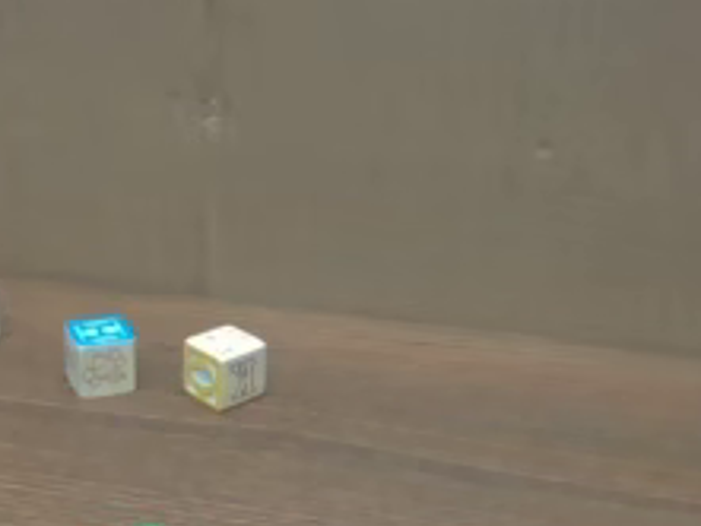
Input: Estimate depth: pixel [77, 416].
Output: 19.5 inches
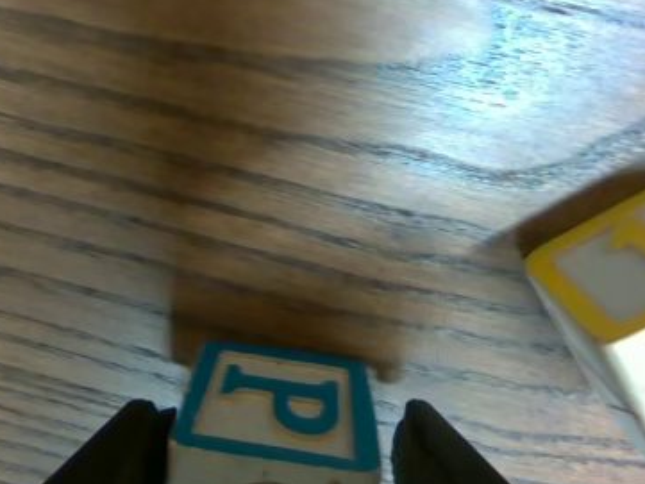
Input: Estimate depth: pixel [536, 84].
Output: 3.6 inches
